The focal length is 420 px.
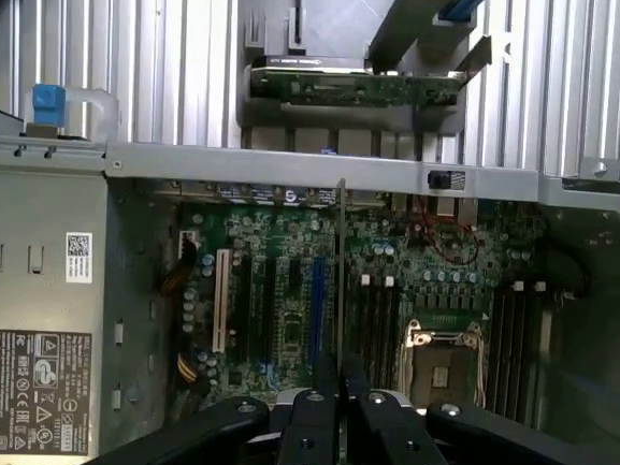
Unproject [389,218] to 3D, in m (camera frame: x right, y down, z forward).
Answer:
(0.070, -0.012, 0.374)

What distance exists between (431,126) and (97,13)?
12.38 inches

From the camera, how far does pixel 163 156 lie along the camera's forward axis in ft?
0.69

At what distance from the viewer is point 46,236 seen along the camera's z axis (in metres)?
0.21

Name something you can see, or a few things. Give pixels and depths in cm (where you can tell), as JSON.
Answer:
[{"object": "ram", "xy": [340, 272]}, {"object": "socket", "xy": [442, 352], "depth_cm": 38.0}]

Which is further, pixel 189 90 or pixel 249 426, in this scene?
pixel 189 90

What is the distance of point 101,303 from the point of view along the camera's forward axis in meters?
0.21

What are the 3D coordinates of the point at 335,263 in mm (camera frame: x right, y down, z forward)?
(22, 27, 371)

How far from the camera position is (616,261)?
1.019ft

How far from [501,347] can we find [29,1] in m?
0.52

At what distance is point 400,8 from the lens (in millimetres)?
297

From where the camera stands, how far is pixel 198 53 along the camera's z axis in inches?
14.83

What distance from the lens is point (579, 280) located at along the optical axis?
0.35m

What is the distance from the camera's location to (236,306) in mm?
364

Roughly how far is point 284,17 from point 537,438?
37.7 centimetres

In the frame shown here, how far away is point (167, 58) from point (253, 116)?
0.09 metres

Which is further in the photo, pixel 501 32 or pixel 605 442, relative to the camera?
pixel 501 32
